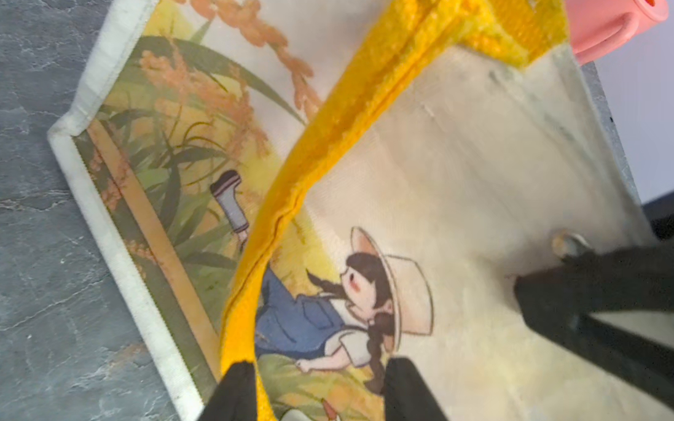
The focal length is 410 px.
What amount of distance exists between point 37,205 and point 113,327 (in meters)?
0.084

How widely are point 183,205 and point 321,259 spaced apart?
0.090m

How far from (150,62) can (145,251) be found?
11.3 centimetres

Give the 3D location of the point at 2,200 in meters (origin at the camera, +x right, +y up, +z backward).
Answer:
(-0.199, 0.006, -0.234)

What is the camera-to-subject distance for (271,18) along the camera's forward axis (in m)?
0.130

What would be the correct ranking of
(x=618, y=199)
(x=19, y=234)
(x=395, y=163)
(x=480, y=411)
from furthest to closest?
1. (x=19, y=234)
2. (x=480, y=411)
3. (x=395, y=163)
4. (x=618, y=199)

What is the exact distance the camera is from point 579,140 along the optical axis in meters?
0.108

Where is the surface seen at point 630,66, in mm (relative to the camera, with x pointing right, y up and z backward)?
(457, 214, -654)

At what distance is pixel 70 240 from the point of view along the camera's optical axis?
249 mm

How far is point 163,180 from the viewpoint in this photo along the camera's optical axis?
0.691ft

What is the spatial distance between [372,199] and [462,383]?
0.069 m

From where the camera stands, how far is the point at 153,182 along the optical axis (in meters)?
0.216

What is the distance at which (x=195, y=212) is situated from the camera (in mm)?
206

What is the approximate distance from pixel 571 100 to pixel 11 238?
283 millimetres

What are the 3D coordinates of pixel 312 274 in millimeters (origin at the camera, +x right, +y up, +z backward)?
(-10, -23, -167)

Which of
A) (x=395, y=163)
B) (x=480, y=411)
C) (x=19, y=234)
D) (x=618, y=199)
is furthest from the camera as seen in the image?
(x=19, y=234)

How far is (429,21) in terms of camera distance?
8.9 centimetres

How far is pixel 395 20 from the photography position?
0.296 ft

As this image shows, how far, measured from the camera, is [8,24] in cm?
25.1

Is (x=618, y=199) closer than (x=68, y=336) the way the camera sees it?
Yes

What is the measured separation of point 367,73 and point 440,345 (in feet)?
0.322

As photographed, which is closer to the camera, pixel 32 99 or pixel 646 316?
pixel 646 316

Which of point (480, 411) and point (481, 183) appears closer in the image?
point (481, 183)
